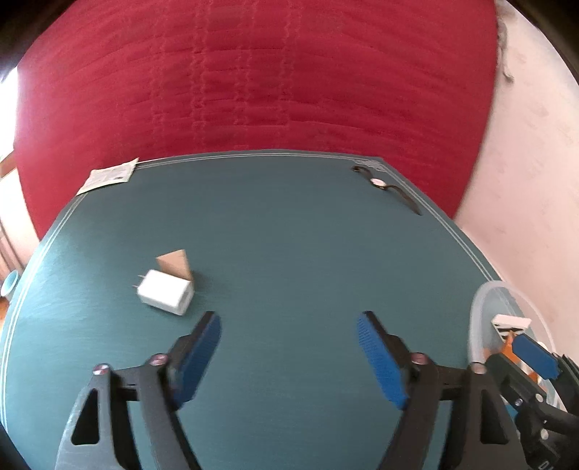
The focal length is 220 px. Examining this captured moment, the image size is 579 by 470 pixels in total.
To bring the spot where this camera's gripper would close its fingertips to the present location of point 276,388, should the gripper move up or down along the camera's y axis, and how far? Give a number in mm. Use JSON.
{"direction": "down", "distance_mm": 65}

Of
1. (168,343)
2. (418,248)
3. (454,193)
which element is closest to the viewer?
(168,343)

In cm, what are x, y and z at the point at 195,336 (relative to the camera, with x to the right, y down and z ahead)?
(-4.1, 3.6, 8.5)

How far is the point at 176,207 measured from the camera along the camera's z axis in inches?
11.49

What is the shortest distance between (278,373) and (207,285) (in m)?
0.11

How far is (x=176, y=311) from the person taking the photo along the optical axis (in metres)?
0.17

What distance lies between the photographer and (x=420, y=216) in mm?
352

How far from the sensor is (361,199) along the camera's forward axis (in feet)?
1.18

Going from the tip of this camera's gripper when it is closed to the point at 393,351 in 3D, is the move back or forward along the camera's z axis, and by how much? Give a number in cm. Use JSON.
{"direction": "back", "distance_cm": 5.5}

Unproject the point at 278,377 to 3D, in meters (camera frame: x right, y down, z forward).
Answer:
(-0.008, 0.094, 0.149)

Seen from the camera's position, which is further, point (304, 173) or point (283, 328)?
point (304, 173)

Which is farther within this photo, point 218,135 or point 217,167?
point 218,135

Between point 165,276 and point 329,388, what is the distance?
0.547 feet

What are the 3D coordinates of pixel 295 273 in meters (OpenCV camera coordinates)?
(0.006, 0.020, 0.227)

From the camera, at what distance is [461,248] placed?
298 millimetres

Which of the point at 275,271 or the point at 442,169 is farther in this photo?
the point at 442,169

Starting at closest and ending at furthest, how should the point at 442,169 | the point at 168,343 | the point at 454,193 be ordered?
the point at 168,343
the point at 442,169
the point at 454,193

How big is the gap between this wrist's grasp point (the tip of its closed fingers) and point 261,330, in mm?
60

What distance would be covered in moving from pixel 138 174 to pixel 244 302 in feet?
1.26

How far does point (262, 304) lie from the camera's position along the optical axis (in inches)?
7.73

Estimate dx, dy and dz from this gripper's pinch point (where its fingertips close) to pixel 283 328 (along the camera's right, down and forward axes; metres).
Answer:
(-0.005, 0.029, 0.051)

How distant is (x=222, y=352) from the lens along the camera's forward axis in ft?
0.52

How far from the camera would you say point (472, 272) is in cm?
25.7

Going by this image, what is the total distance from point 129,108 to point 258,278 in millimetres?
510

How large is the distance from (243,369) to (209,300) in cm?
7.2

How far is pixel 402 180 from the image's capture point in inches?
18.07

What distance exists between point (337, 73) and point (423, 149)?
367mm
